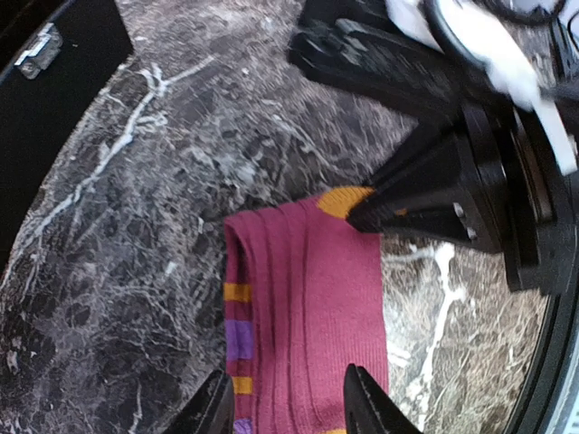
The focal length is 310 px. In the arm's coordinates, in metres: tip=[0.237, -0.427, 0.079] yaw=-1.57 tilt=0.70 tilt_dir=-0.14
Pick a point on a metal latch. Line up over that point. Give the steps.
Metal latch: pixel (34, 59)
Going straight down, the gripper lands at: (276, 356)
Gap right in the image ≈ -0.131 m
Gap up in the image ≈ 0.140 m
Image right, in the arm's axes = (cos(yaw), sin(yaw)) = (cos(-1.57), sin(-1.57)) = (0.001, -1.000)
Image up, in the arm's axes = (-sin(yaw), cos(yaw)) = (1.000, 0.001)
Move = gap right · image right + gap up · image up = -0.131 · (0.001, -1.000) + 0.140 · (1.000, 0.001) = (0.140, 0.131) m
New position = tip + move = (0.237, -0.427) + (0.140, 0.131) = (0.377, -0.296) m
Length of the move = √(0.140² + 0.131²) = 0.192 m
Lined up before the move (within 0.02 m)? 0.192 ≥ 0.02, so no
